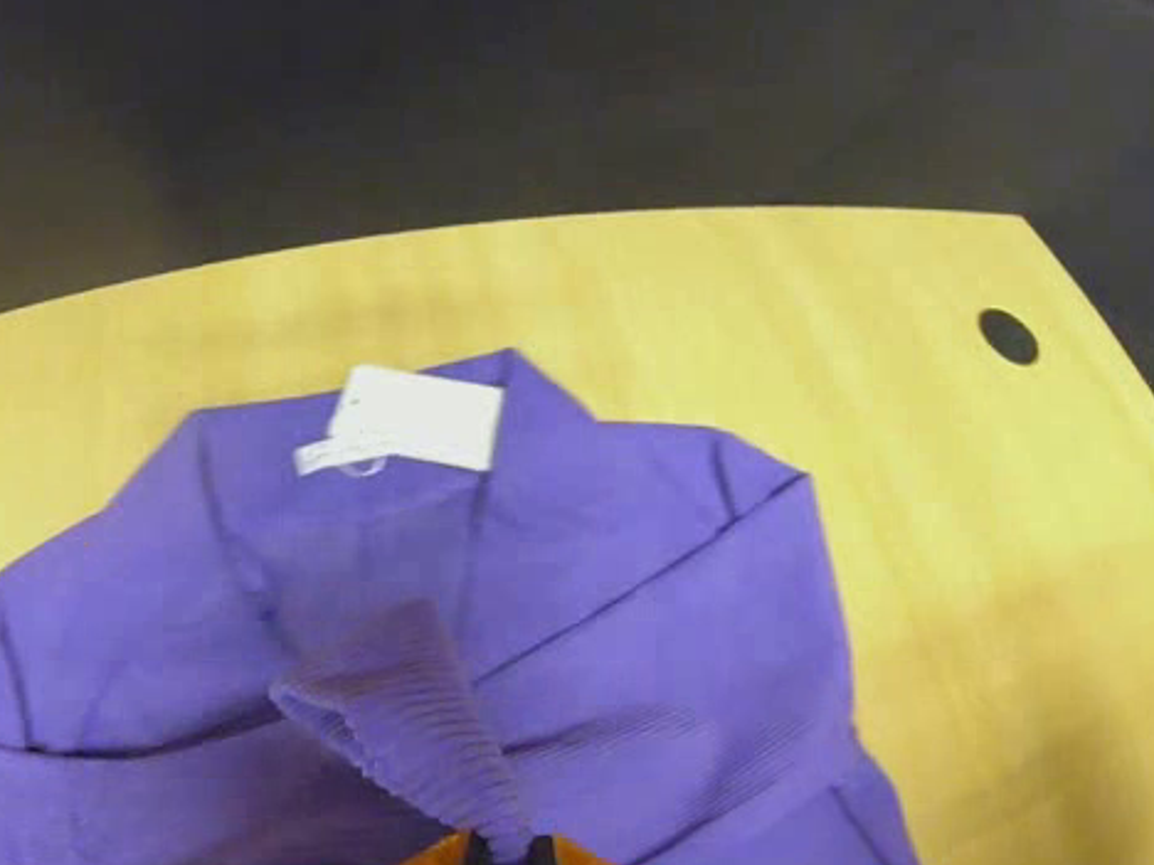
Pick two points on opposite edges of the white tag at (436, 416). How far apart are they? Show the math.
True size ≈ 7.8 cm
Opposite edges: (332, 420), (500, 415)
Apparent size = √((500 − 332)² + (420 − 415)²) = 168 px
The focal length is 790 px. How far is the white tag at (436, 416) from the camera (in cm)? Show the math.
Distance = focal length × true size ÷ apparent size = 790 × 7.8 ÷ 168 = 36.7 cm
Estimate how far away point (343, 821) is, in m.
0.261
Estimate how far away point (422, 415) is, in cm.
36.1
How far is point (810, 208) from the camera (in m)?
0.464
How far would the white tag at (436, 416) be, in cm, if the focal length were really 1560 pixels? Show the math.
Distance = focal length × true size ÷ apparent size = 1560 × 7.8 ÷ 168 = 72.4 cm
